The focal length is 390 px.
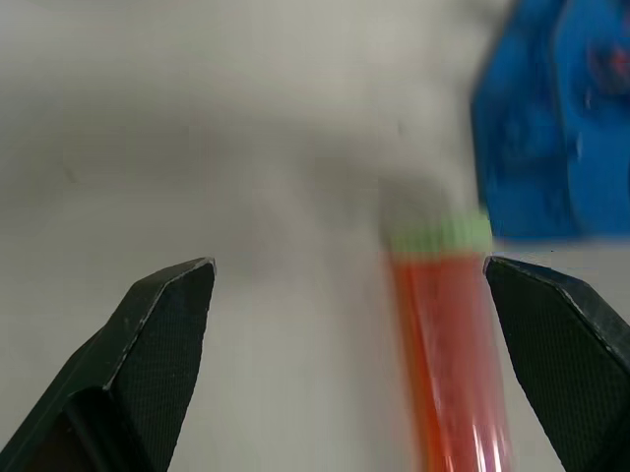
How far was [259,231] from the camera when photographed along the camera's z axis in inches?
5.36

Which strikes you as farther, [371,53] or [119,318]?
[371,53]

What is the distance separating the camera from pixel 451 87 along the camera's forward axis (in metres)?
0.16

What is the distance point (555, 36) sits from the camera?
13.8 cm

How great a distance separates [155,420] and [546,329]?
74 millimetres

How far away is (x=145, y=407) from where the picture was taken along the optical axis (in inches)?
2.49

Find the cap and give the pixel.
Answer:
[438,235]

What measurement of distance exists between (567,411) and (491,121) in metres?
0.12

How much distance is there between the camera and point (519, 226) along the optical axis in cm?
14.9

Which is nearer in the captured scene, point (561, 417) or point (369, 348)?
point (561, 417)

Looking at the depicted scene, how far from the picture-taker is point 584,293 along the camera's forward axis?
71mm

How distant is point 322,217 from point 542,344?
0.275 ft

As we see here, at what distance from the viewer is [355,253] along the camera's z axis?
0.474 ft

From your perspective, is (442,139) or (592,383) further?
(442,139)

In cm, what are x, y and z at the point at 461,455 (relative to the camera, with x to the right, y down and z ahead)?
(5.5, 8.2, 14.3)

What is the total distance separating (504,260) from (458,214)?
6.4 cm

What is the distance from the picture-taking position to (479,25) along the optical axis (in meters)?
0.17

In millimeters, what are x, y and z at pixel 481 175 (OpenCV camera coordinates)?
(68, -25, 157)
